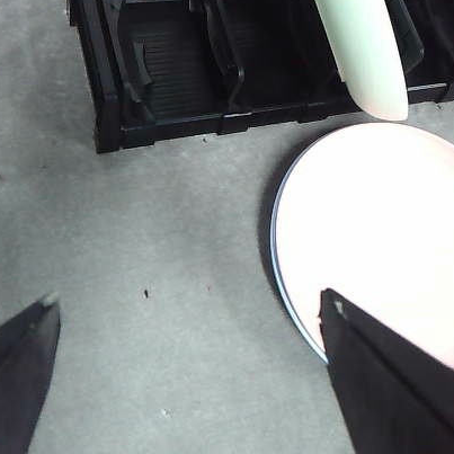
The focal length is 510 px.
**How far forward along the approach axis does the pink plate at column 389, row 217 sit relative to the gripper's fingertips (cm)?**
25

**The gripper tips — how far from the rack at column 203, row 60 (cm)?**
31

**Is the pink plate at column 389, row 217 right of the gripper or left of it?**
right

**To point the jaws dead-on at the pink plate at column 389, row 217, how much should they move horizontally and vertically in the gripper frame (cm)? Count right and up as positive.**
(15, -9)

